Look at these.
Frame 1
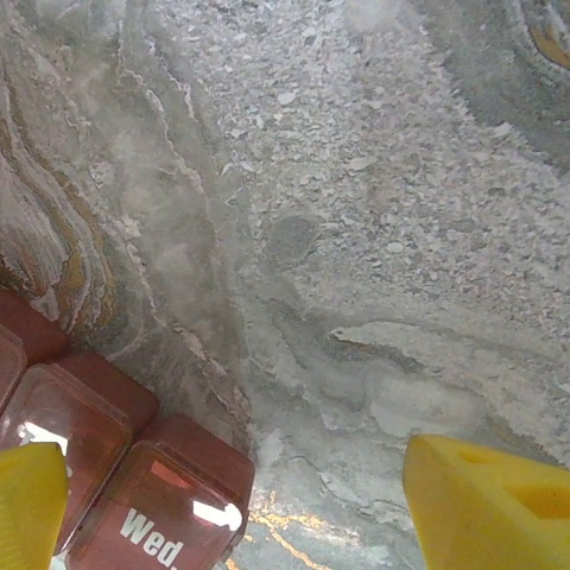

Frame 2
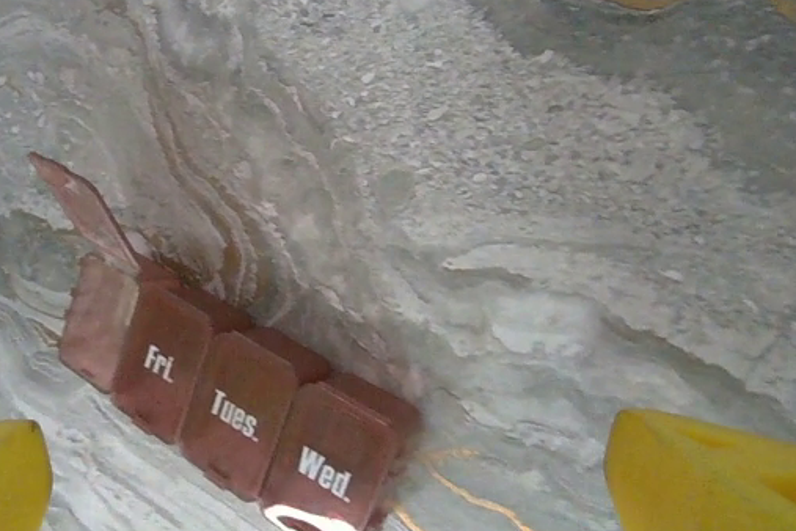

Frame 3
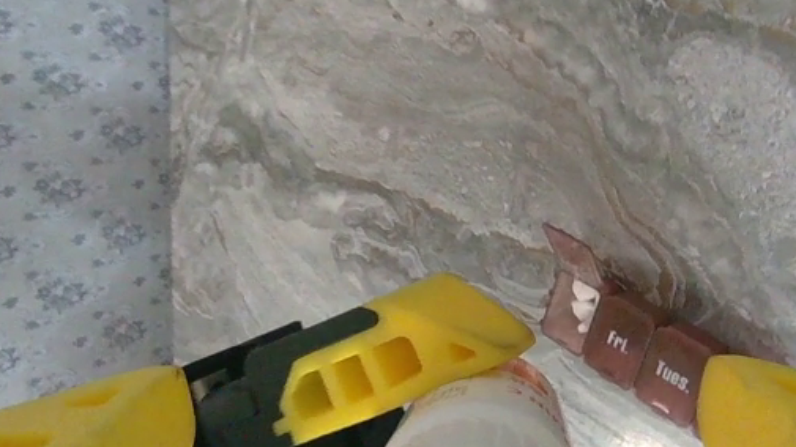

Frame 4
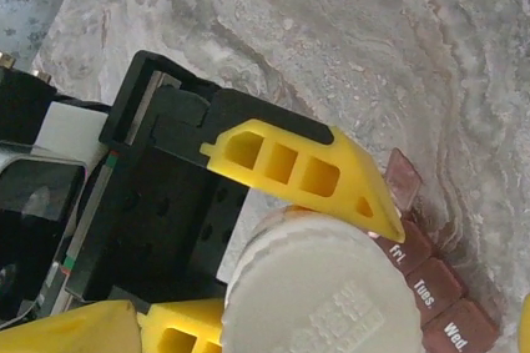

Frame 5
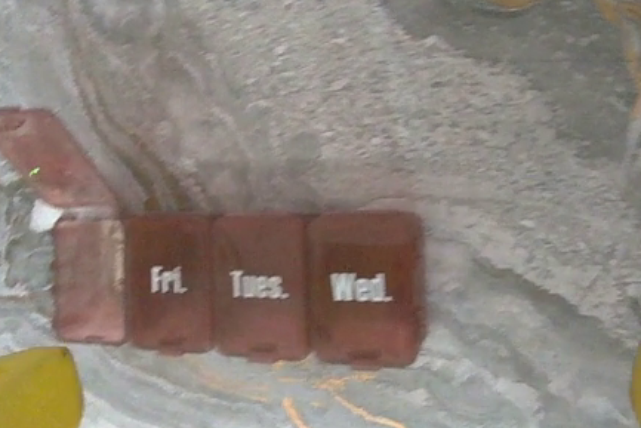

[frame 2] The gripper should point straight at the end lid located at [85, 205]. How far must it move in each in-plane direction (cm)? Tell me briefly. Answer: About 6.3 centimeters to the left and 0.4 centimeters up.
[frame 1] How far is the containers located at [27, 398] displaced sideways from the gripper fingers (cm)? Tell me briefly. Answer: Something like 4.5 centimeters to the left.
